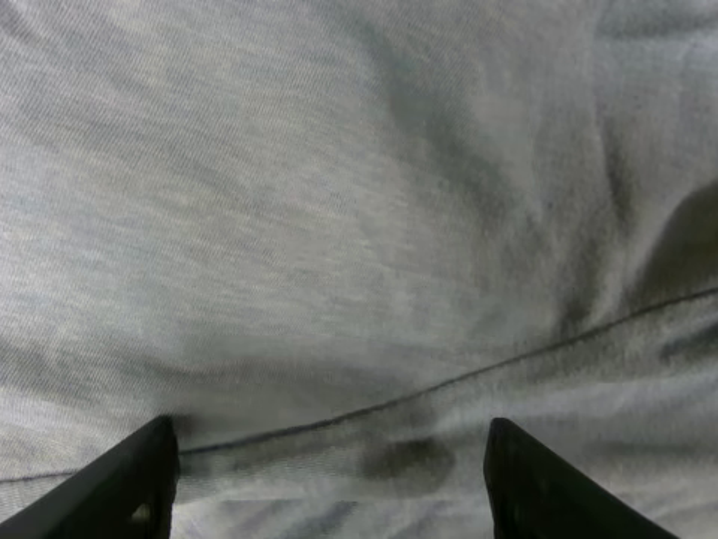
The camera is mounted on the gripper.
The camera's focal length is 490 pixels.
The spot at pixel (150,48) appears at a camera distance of nine centimetres.
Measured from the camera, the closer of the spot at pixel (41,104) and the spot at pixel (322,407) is the spot at pixel (41,104).
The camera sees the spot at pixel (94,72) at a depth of eight centimetres.
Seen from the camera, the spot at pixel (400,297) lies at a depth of eleven centimetres.
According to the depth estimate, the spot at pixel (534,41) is ten centimetres from the camera.
